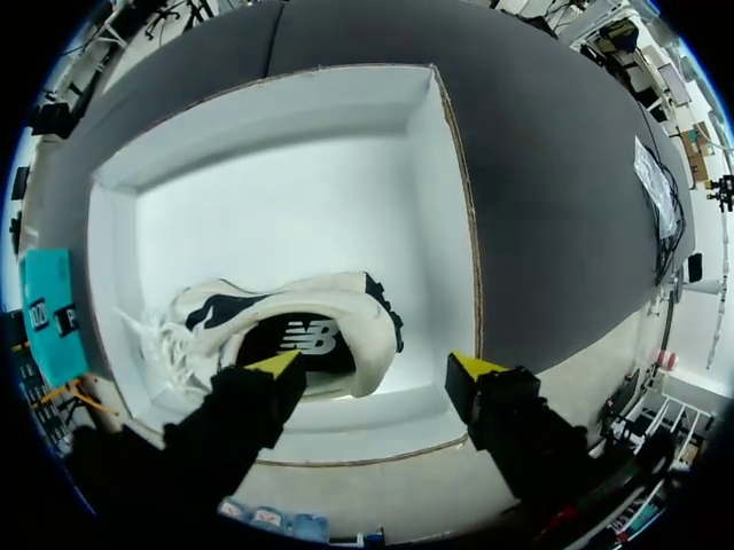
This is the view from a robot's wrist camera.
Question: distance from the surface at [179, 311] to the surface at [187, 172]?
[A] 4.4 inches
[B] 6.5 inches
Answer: B

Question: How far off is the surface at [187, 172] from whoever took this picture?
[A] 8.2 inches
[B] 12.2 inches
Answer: A

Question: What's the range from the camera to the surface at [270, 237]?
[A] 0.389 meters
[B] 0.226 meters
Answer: B

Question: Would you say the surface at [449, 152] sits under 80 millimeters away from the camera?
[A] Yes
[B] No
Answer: B

